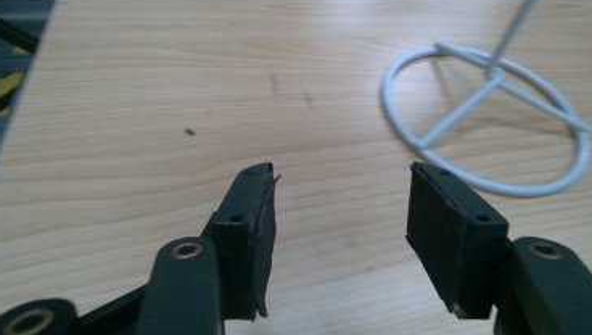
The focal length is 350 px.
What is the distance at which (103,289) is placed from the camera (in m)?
0.144

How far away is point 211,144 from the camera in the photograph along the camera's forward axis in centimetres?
19.5

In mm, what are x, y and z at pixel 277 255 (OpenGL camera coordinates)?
(-8, -40, -159)

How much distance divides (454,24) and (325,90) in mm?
157

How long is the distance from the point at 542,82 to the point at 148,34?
0.291m

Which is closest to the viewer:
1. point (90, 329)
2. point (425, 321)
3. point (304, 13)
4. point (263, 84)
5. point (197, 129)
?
point (90, 329)

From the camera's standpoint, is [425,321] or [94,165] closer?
[425,321]

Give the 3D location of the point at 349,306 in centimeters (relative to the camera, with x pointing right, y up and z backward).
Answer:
(2.3, -5.9, -14.7)

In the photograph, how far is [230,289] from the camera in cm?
7.6

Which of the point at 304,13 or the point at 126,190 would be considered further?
the point at 304,13

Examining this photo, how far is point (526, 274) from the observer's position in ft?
0.198

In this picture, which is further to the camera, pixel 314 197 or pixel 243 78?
pixel 243 78

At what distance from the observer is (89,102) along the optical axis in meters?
0.206

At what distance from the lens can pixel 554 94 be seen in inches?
9.69

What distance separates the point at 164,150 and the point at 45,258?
0.236ft

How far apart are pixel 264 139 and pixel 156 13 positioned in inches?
5.93

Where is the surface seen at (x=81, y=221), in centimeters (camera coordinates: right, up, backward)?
(-9.8, -2.5, -16.1)

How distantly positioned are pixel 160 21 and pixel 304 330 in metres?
0.238

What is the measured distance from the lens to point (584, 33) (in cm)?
31.7

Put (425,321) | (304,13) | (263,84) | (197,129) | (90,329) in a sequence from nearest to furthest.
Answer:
(90,329), (425,321), (197,129), (263,84), (304,13)

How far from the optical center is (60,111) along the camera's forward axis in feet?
0.654

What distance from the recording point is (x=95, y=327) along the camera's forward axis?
0.062 meters

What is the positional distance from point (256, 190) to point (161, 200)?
10.2cm
